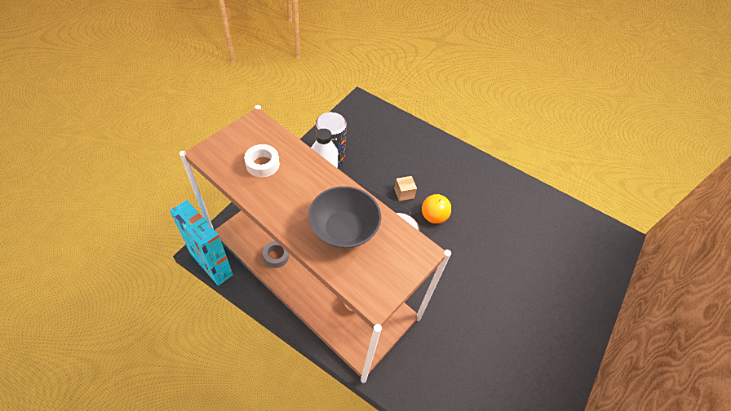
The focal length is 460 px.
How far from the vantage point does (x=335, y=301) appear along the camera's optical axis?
0.858m

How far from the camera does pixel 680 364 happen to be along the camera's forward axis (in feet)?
1.914

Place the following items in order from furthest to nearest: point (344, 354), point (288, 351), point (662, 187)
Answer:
1. point (662, 187)
2. point (288, 351)
3. point (344, 354)

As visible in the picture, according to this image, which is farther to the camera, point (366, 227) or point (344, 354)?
point (344, 354)

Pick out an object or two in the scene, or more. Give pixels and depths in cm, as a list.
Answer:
- cube [405,188]: 99.8 cm
- box [202,241]: 75.5 cm

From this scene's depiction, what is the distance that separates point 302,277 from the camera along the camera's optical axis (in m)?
0.880

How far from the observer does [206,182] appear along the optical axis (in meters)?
2.173

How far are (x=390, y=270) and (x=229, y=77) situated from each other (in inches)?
89.78

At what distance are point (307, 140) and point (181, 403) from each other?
1.116m

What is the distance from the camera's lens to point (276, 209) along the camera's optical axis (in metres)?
0.681

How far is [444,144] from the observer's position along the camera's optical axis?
3.715 ft

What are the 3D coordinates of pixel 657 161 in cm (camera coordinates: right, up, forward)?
(157.6, 24.0, 248.0)

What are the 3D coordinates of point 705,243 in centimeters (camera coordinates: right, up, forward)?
(52.9, -5.9, 71.4)

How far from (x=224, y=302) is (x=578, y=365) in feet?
4.542

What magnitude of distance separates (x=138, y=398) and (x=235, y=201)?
4.269ft

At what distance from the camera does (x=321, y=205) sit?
669 millimetres

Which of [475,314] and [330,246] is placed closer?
[330,246]

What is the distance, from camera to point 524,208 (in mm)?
1038
